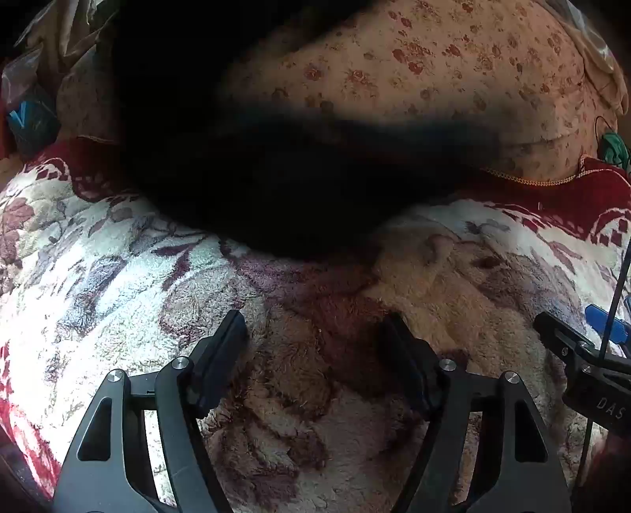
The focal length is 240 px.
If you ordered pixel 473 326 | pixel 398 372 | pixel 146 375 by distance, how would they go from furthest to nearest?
1. pixel 473 326
2. pixel 398 372
3. pixel 146 375

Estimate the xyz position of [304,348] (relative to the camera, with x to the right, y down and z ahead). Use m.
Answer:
(-0.004, 0.043, 0.111)

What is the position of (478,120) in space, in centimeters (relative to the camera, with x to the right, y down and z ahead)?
(25.2, -21.0, 26.1)

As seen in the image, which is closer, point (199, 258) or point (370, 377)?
point (370, 377)

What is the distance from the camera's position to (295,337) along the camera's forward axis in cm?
11.5

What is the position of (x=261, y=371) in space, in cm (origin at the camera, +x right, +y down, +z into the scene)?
(-2.4, 5.2, 10.2)

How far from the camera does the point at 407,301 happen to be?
131 millimetres

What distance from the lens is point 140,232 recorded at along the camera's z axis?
0.18 metres

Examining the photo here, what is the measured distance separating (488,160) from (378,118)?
7.40 inches

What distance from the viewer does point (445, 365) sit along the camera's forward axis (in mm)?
72

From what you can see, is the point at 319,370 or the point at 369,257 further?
the point at 369,257

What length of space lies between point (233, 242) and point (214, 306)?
5.6 centimetres

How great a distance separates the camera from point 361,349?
0.11m

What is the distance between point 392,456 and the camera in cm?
7.3

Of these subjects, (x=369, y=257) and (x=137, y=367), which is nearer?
(x=137, y=367)

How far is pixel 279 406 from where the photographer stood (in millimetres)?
92

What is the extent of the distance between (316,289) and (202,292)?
0.07 meters

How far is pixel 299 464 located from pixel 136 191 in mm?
379

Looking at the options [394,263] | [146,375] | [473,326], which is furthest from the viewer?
[394,263]

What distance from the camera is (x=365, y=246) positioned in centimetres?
16.3

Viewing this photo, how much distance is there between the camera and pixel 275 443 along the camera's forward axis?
0.262ft

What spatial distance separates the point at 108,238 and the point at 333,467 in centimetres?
26.6
